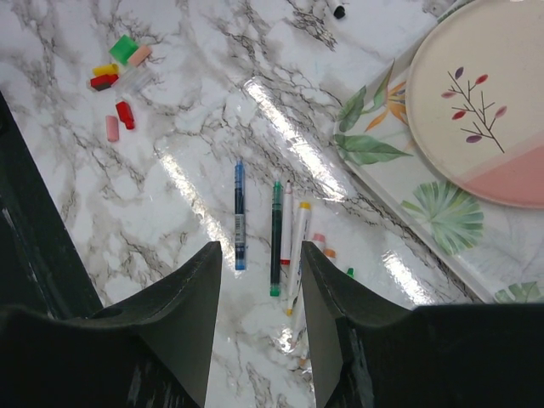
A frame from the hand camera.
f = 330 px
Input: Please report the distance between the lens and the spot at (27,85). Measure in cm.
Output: around 45.1 centimetres
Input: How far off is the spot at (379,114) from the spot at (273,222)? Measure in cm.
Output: around 15.3 centimetres
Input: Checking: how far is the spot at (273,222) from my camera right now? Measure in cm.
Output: around 34.0 centimetres
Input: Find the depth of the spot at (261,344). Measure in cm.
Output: around 33.0 centimetres
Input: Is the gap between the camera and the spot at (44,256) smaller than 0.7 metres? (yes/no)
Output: yes
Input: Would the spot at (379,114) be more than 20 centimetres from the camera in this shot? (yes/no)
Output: yes
